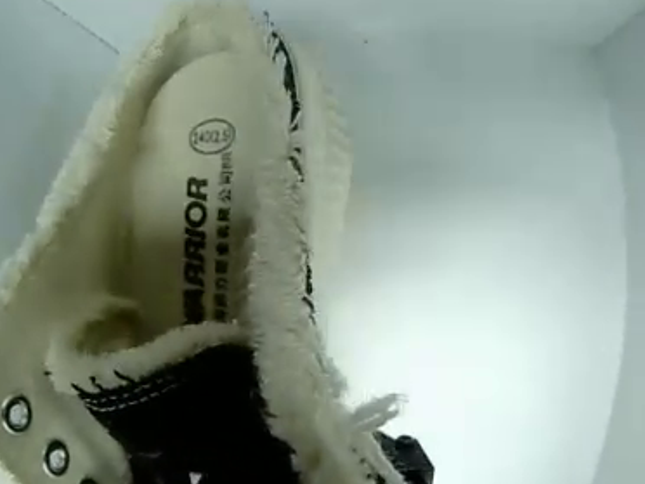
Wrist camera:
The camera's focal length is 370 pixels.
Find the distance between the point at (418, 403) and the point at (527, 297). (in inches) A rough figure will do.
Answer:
That's roughly 3 inches.
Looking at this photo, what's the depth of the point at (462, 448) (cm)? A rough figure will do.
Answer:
Close to 17 centimetres.
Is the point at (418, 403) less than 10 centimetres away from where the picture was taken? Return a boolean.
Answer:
False
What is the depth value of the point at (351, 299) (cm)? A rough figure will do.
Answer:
18 centimetres from the camera.
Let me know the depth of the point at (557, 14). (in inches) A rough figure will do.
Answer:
I'd say 6 inches.
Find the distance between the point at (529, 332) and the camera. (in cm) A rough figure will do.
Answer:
About 17 centimetres from the camera.
